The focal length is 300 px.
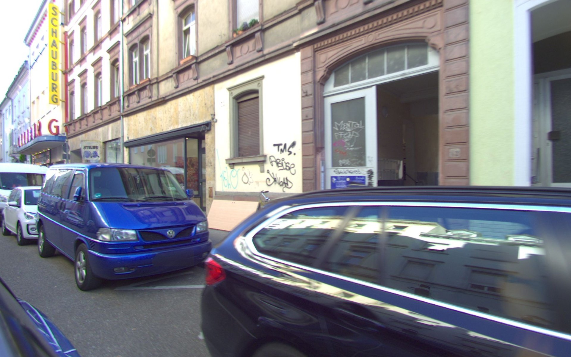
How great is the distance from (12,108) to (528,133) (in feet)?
161

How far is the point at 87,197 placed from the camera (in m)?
4.29

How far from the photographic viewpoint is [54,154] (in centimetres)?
2182

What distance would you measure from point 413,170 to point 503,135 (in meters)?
7.54

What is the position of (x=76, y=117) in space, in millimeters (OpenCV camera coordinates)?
(-12855, -3702, 18672)

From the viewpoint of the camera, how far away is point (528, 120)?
4152 millimetres

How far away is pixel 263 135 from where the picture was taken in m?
7.60

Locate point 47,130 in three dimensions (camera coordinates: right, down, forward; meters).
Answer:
(-18.08, -3.54, 23.00)

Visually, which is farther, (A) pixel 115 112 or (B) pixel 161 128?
(A) pixel 115 112

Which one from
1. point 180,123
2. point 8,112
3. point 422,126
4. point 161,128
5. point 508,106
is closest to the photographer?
point 508,106

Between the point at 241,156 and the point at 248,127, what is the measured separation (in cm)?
84

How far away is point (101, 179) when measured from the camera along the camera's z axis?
544 centimetres

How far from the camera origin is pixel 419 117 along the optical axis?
12.1 meters

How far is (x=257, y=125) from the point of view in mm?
8010

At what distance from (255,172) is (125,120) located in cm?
877

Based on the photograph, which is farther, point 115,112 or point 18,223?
point 115,112

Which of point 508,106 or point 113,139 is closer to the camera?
point 508,106

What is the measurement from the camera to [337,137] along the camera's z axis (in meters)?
7.15

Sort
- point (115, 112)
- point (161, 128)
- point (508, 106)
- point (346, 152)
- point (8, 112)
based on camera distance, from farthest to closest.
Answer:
point (8, 112), point (115, 112), point (161, 128), point (346, 152), point (508, 106)

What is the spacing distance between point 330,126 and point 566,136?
4362 millimetres

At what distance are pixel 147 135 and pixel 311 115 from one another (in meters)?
8.21

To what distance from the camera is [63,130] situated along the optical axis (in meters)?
20.0

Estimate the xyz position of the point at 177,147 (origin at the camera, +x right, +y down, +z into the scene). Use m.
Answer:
(-5.32, -1.50, 15.20)
